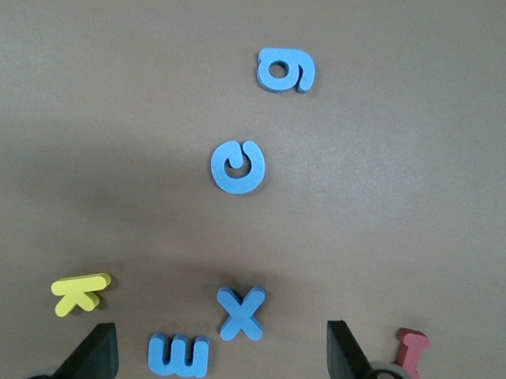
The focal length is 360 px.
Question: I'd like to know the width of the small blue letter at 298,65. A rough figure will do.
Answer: approximately 0.03 m

